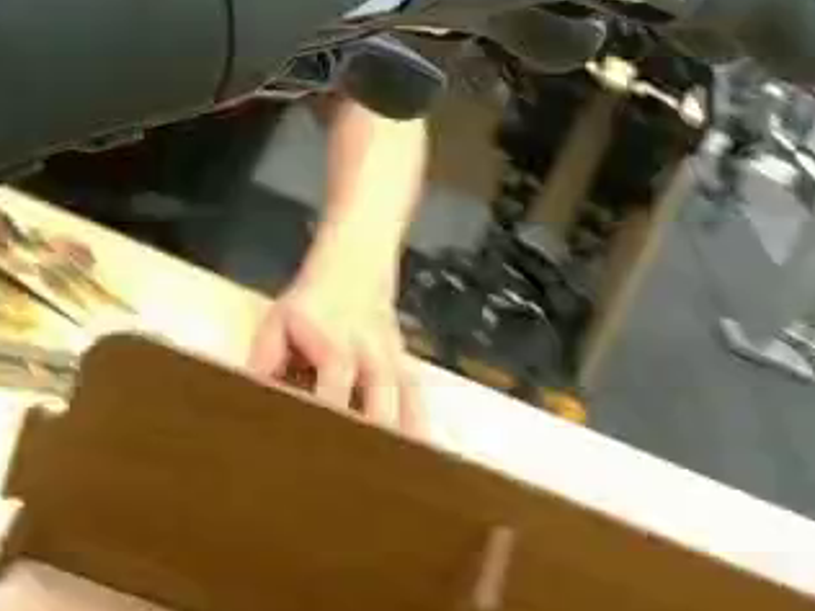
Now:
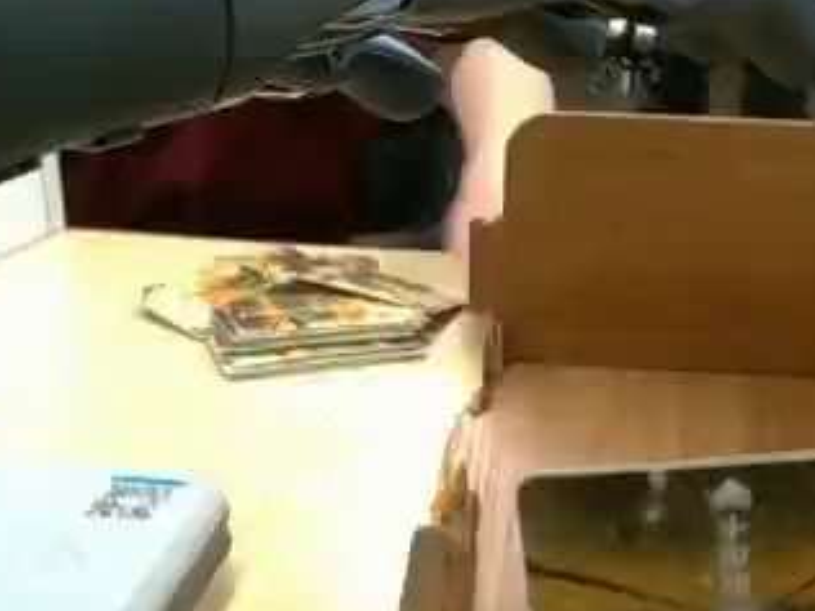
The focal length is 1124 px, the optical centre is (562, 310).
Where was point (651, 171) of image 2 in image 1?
[226, 434]
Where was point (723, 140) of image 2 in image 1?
[308, 431]
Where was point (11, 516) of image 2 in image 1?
out of view
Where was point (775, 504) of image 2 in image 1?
out of view
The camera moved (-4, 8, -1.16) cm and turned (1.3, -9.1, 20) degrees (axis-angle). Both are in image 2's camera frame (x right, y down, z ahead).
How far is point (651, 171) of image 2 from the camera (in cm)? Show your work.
Same point in image 1: (226, 434)
Lens distortion: small
Corrected for the turn = (226, 434) rotated by (-1.3, 9.1, -20) degrees = (473, 530)
Shift in y = 530 - 171 = 359 px
Pixels from centre = 530 - 310 = 220 px
Depth = (focal length * move down - pixels from centre * move ahead) / shift = (1124 * 8 - 220 * (-1.16)) / 359 = (8992 - (-255.2)) / 359 = 9247.2 / 359 = 25.8 cm
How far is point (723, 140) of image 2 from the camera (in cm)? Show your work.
Same point in image 1: (308, 431)
Lens distortion: small
Corrected for the turn = (308, 431) rotated by (-1.3, 9.1, -20) degrees = (546, 502)
Shift in y = 502 - 140 = 362 px
Pixels from centre = 502 - 310 = 192 px
Depth = (focal length * move down - pixels from centre * move ahead) / shift = (1124 * 8 - 192 * (-1.16)) / 362 = (8992 - (-222.72)) / 362 = 9214.72 / 362 = 25.5 cm
